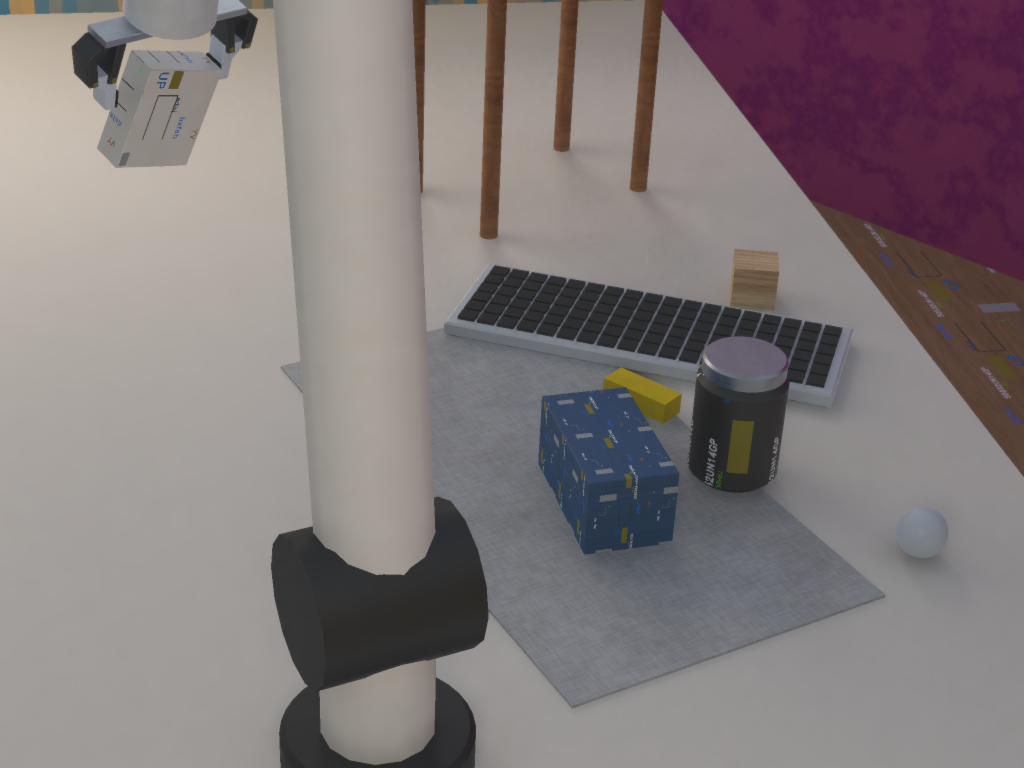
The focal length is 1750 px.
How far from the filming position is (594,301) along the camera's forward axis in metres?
1.643

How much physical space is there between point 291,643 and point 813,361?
66.6cm

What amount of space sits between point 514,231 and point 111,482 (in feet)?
1.897

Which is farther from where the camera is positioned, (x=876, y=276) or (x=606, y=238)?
(x=876, y=276)

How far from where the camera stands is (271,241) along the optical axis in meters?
1.766

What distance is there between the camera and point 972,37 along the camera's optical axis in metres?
3.691

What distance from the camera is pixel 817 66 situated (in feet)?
13.087

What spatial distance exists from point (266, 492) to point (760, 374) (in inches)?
15.74

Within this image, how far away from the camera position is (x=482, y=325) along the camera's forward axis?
1.599 m

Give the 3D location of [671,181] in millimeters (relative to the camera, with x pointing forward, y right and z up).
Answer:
(1931, 176, 224)

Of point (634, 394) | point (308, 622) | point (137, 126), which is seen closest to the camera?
point (308, 622)

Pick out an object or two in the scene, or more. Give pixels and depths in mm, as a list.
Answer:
- ball (922, 532): 1320 mm

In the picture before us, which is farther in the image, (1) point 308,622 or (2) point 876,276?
(2) point 876,276

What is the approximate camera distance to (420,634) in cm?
102.1

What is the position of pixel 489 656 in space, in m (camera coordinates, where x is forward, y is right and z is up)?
(1.224, -0.016, -0.191)

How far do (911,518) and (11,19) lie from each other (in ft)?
4.855

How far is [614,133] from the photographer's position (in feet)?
6.700

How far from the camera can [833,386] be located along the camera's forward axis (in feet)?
5.020
